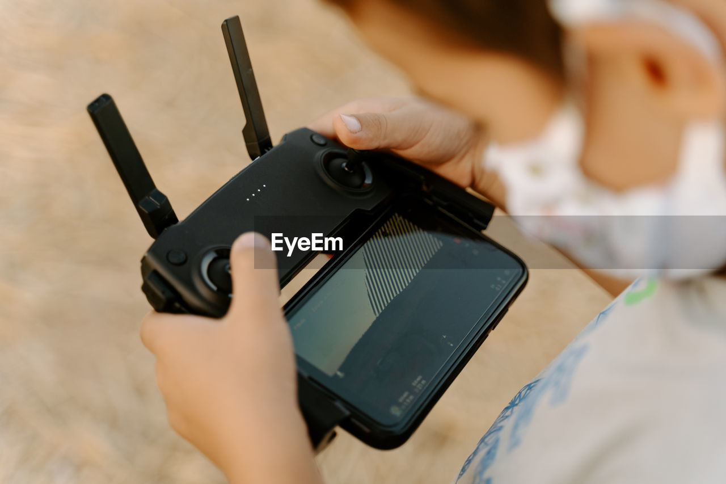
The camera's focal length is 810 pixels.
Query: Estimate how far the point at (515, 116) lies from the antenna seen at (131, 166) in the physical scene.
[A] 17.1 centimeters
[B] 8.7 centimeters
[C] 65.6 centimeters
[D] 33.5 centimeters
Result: A
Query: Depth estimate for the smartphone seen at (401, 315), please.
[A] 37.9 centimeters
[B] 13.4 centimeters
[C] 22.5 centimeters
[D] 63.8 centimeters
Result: A
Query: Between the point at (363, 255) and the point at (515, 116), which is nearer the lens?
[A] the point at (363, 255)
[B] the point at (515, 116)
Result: B
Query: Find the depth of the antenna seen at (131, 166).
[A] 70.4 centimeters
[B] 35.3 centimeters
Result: B
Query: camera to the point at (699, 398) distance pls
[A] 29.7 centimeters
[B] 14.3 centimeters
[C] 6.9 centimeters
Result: A
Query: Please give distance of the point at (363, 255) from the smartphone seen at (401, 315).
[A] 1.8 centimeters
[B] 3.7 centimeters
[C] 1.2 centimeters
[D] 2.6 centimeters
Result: B
